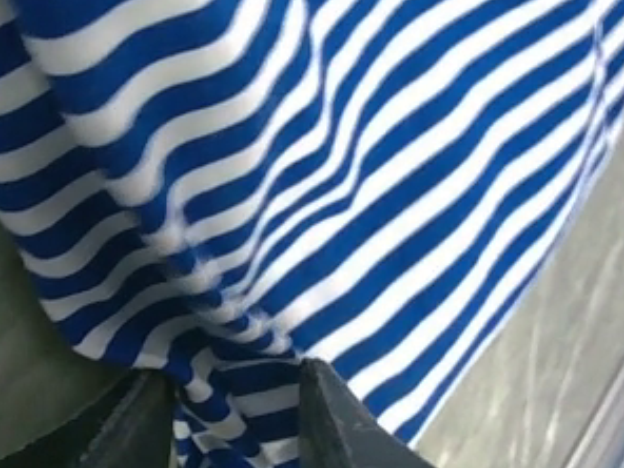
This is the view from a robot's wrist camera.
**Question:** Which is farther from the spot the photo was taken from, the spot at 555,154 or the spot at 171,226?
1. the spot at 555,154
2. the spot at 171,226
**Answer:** 1.

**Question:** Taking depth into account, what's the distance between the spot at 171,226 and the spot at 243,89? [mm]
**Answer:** 20 mm

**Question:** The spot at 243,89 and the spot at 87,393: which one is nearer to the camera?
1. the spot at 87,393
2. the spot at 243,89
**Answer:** 2.

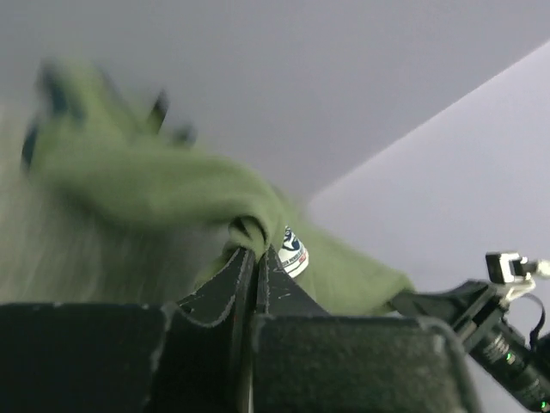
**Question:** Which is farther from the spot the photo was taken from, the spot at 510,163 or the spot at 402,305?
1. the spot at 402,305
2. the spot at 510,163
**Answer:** 2.

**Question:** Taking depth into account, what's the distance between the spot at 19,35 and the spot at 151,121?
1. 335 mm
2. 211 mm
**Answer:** 2.

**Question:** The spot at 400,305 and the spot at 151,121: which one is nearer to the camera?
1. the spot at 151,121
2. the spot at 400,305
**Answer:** 2.

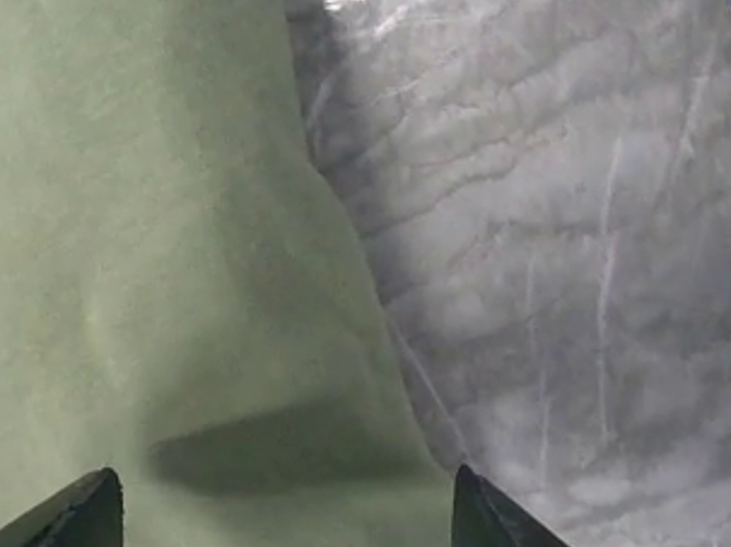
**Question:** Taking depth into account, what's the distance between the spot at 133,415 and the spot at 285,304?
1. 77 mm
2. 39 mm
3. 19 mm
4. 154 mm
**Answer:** 2.

